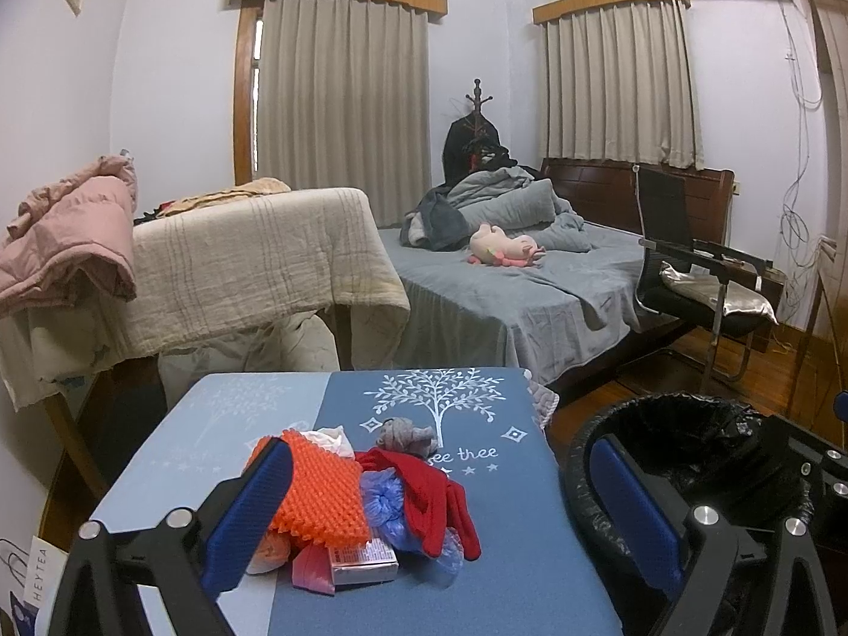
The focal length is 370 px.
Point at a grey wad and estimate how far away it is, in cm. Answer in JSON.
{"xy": [405, 435], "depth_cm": 40.6}
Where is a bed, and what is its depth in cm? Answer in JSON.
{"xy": [502, 296], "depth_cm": 111.0}
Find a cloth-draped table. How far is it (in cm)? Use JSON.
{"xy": [248, 266], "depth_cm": 71.6}
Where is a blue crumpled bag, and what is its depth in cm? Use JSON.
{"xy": [384, 498], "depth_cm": 29.4}
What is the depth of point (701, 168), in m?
1.894
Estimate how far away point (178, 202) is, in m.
0.769
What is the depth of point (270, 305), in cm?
76.9
